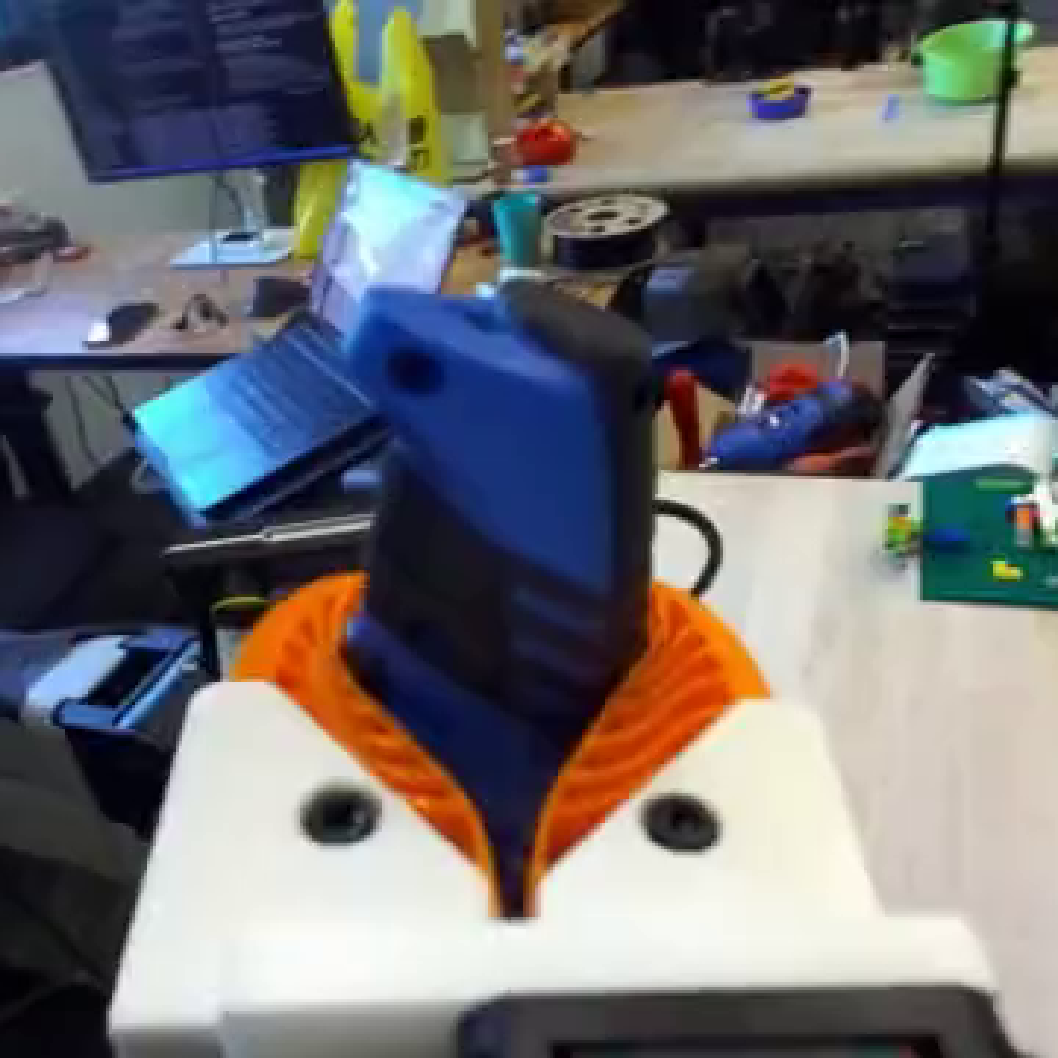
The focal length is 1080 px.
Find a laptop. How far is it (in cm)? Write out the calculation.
Pixel: (265, 424)
Opposite edges: (185, 508), (459, 197)
Size in pixels = √((459 - 185)² + (508 - 197)²) = 414 px
Actual size ≈ 42.3 cm
Depth = focal length × actual size / size in pixels = 1080 × 42.3 / 414 = 110.3 cm
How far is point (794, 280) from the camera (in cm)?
290.2
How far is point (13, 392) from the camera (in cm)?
214.3
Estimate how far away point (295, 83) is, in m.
1.870
